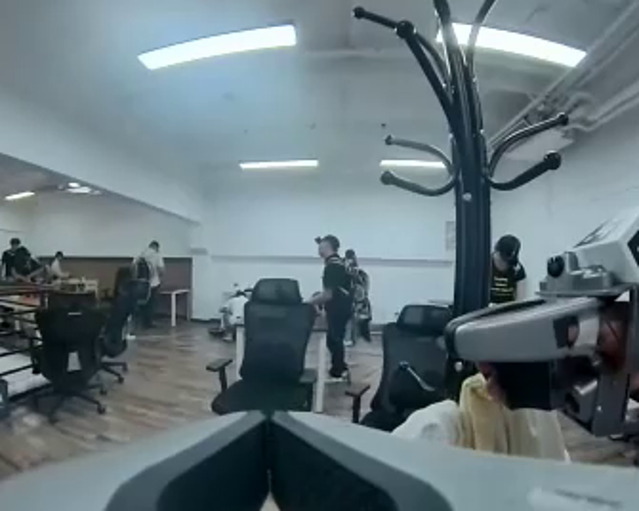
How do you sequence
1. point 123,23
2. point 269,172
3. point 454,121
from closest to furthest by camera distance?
point 454,121
point 123,23
point 269,172

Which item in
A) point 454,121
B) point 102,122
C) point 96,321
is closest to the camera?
point 454,121

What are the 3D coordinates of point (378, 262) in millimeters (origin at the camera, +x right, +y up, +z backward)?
(1045, -114, -5114)

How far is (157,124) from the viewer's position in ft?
11.675

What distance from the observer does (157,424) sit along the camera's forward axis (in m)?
1.689

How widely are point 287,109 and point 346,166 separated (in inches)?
68.84

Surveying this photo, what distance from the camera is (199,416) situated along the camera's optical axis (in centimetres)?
191.4

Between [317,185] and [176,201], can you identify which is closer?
[176,201]

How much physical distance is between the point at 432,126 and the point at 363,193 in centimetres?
159.3

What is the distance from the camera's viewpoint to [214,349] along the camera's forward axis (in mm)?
3696

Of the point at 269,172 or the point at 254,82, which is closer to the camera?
the point at 254,82

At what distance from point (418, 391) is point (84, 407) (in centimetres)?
248.2

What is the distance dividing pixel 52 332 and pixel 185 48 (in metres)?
2.198

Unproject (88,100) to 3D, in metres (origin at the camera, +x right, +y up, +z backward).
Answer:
(-2.405, 1.763, -2.281)

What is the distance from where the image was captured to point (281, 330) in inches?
72.03

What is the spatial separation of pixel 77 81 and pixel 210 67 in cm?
145.6

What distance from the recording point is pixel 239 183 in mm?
5074

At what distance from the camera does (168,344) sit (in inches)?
144.52

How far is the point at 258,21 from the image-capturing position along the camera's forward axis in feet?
7.359

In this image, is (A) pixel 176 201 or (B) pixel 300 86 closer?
(B) pixel 300 86

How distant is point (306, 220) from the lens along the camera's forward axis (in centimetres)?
509.2

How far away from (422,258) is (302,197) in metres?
2.387

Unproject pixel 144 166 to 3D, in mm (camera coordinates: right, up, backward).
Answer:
(-2334, 1254, -3353)
